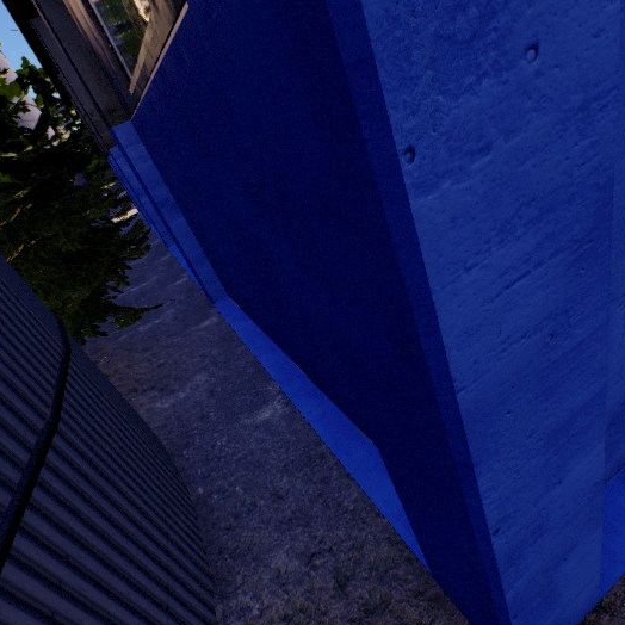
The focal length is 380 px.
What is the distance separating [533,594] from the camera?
2.42m

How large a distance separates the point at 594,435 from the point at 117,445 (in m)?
4.33

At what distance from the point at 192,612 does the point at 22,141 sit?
13721mm

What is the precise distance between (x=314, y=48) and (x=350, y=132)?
214 millimetres

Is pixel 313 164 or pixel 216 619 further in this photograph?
pixel 216 619

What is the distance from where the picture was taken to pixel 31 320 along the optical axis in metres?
4.03

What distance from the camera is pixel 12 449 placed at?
2.64 meters

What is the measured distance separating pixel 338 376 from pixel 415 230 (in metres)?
3.91

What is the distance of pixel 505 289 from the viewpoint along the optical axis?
1.34m

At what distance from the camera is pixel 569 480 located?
2112 millimetres

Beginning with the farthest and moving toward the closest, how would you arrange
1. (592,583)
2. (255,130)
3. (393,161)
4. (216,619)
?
(216,619), (592,583), (255,130), (393,161)

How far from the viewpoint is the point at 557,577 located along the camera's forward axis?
2528mm

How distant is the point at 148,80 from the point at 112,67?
2752 millimetres

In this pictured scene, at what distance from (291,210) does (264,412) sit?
17.9 feet

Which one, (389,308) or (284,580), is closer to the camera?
(389,308)

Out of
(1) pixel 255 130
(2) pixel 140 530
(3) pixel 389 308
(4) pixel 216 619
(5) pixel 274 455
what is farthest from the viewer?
(5) pixel 274 455

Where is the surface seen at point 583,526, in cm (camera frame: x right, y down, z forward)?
(174, 137, 245)

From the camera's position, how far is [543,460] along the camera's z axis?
1.89 m

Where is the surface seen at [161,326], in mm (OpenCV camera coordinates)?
(-4551, 418, 11485)

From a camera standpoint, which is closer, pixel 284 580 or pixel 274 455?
pixel 284 580

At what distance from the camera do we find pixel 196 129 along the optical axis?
432 cm

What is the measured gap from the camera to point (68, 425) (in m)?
3.41

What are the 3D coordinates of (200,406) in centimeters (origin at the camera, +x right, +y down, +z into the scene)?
(-218, 183, 744)
